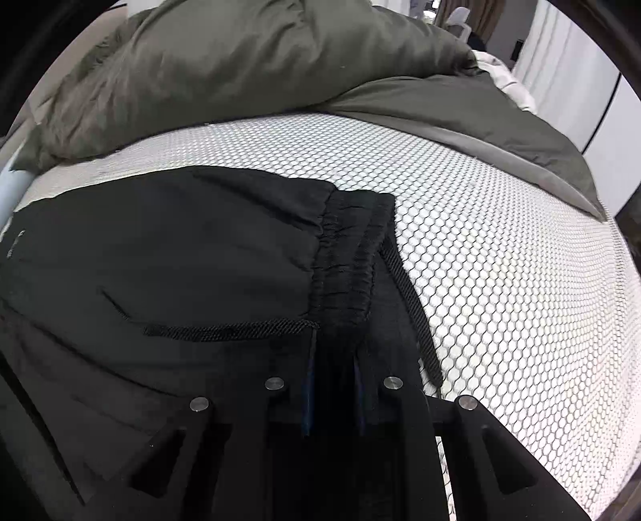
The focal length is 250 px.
> Distance of the spot at pixel column 320, row 67 from the lens? Reply in plain English.
I'd estimate 9.8 inches.
> Compared with the spot at pixel column 403, row 101, is the spot at pixel column 383, row 176 closer to the camera? (Y/N)
Y
> i need the depth for the spot at pixel column 266, row 134
Reply in plain English.
It's roughly 11.2 inches from the lens.
> Is the spot at pixel column 461, row 156 or is the spot at pixel column 159, row 282 the farther one from the camera? Reply in plain English.
The spot at pixel column 461, row 156, by depth.
> Estimate how far from the lens the spot at pixel column 457, row 282 is. Reply in plain English.
Roughly 6.9 inches.
